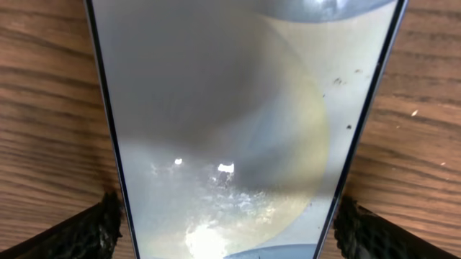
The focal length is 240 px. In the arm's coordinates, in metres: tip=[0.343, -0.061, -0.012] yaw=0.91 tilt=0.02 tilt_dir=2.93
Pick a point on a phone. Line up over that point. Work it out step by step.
Phone: pixel (239, 78)
Spot straight below the gripper: (228, 210)
Error right in the image ≈ 0.003 m
Error up in the image ≈ 0.055 m
Image right, in the arm's axes = (cos(yaw), sin(yaw)) = (cos(0.91), sin(0.91)) = (0.614, 0.790)
Image up, in the arm's axes = (-sin(yaw), cos(yaw)) = (-0.790, 0.614)
Move = error right · image right + error up · image up = 0.003 · (0.614, 0.790) + 0.055 · (-0.790, 0.614) = (-0.042, 0.036) m
New position = tip + move = (0.343, -0.061) + (-0.042, 0.036) = (0.301, -0.025) m
Distance to move = √((-0.042)² + 0.036²) = 0.055 m
Lined up before moving (within 0.02 m)? 0.055 ≥ 0.02, so no
